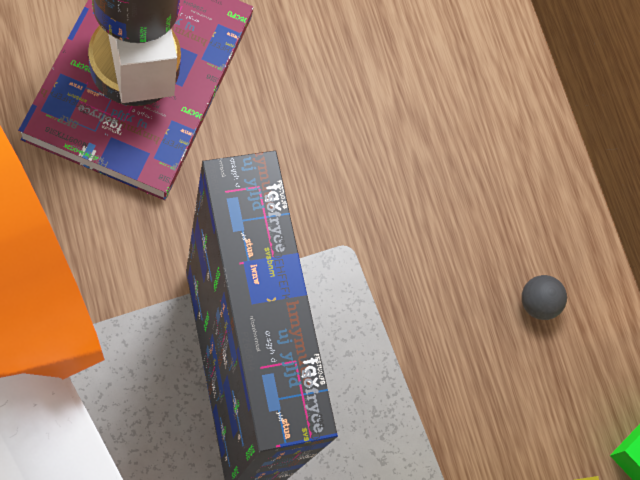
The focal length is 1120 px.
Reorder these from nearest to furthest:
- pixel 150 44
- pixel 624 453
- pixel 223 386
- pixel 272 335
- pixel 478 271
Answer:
1. pixel 272 335
2. pixel 223 386
3. pixel 150 44
4. pixel 624 453
5. pixel 478 271

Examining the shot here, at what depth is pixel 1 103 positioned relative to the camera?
1059 mm

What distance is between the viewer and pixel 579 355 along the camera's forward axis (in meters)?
1.07

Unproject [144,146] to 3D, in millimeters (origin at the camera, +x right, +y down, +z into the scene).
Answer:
(-164, -87, 1044)

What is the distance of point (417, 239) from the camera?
108.2 cm

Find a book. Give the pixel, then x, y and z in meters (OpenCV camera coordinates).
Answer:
[136,132], at (-0.172, -0.101, 1.047)

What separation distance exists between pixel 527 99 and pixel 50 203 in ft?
1.61

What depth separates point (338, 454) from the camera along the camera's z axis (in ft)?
3.30

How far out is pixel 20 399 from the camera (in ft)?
1.20

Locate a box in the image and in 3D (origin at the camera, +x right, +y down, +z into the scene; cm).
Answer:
(255,322), at (-4.3, 5.5, 74.7)

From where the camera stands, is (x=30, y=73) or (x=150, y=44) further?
(x=30, y=73)

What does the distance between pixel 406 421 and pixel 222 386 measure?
0.22 metres

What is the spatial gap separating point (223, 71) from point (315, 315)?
0.832ft

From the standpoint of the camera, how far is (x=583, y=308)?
3.566 ft

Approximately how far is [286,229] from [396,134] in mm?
371

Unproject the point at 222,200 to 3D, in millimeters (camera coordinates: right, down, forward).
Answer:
(-67, -27, 770)

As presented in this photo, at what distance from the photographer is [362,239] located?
1073mm

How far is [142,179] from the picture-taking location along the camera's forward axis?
103.4 centimetres

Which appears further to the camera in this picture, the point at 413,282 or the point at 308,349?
the point at 413,282
